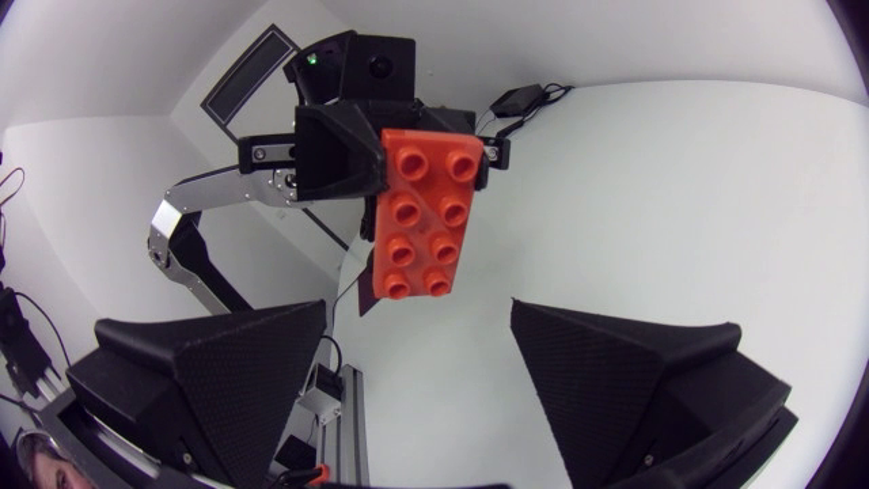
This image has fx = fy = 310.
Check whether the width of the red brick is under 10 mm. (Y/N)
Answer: N.
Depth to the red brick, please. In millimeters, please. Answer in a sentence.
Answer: From the viewpoint of this photo, the red brick is 105 mm away.
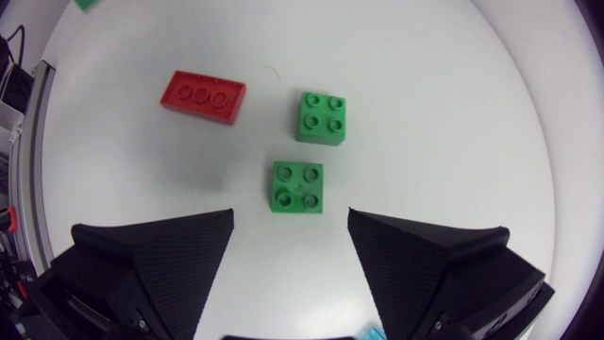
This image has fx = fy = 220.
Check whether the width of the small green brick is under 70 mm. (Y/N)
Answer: Y.
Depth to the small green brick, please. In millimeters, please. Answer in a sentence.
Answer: From the viewpoint of this photo, the small green brick is 129 mm away.
